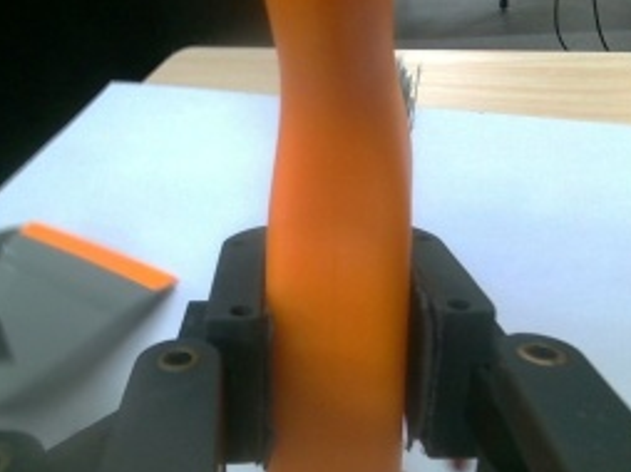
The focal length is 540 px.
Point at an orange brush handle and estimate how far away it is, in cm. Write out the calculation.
Pixel: (339, 227)
Opposite edges: (269, 239), (408, 236)
Span in the image = √((408 - 269)² + (239 - 236)²) = 139 px
Real span ≈ 2.1 cm
Depth = focal length × real span / span in the image = 540 × 2.1 / 139 = 8.2 cm
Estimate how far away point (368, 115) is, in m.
0.076
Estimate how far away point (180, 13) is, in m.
1.063
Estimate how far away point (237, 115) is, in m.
0.451
